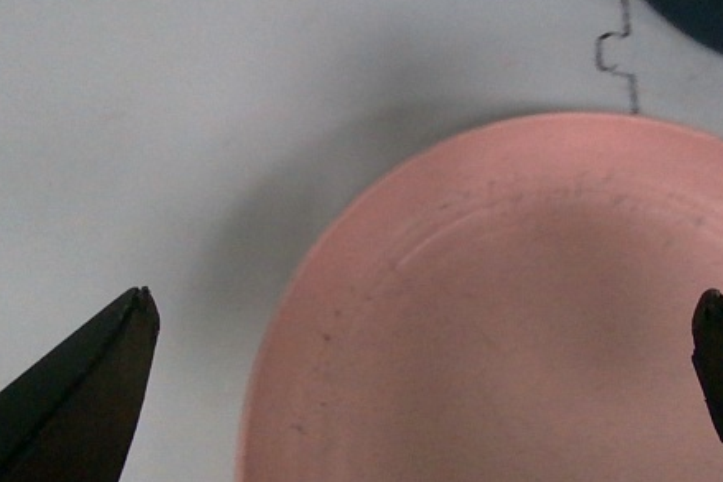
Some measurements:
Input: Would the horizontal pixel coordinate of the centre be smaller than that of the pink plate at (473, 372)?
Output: yes
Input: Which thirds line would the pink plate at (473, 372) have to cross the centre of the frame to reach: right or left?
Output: left
